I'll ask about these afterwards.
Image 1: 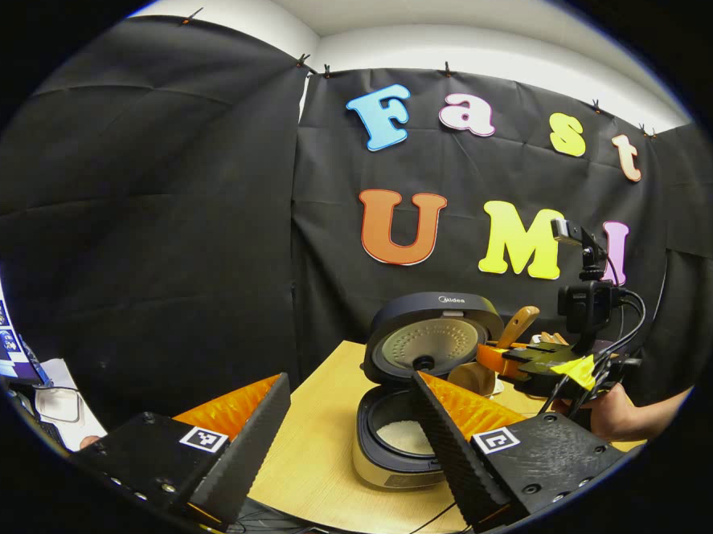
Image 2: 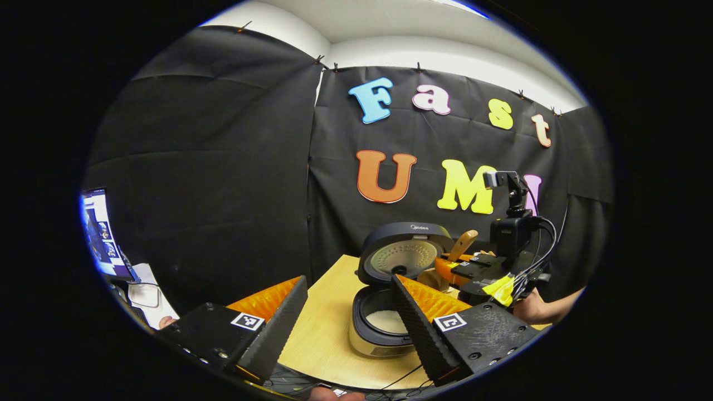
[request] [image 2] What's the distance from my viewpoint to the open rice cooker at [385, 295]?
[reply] Approximately 410 millimetres.
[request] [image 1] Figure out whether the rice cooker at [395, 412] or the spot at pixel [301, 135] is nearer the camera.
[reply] The rice cooker at [395, 412], I think.
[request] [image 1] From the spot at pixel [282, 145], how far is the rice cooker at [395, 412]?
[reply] Best guess: 988 millimetres.
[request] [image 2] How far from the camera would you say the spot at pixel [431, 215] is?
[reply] Around 840 millimetres.
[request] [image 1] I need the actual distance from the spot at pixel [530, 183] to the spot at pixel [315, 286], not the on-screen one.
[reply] I'd say 934 millimetres.
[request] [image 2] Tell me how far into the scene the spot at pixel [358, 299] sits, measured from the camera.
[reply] 382 millimetres, roughly.
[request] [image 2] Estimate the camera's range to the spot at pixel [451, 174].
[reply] Looks like 800 millimetres.
